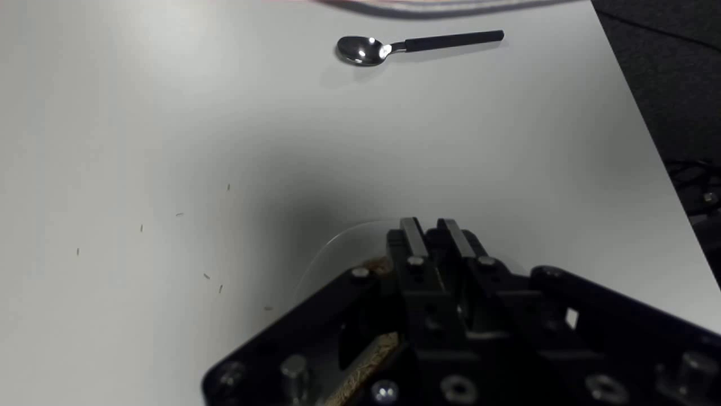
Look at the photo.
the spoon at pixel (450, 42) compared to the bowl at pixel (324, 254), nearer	the bowl
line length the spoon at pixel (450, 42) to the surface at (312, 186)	23.4 centimeters
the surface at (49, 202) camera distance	40.2 centimeters
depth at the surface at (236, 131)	42.1 centimeters
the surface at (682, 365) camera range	8.6 centimeters
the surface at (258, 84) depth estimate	44.1 centimeters
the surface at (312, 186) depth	39.3 centimeters
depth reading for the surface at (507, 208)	37.4 centimeters
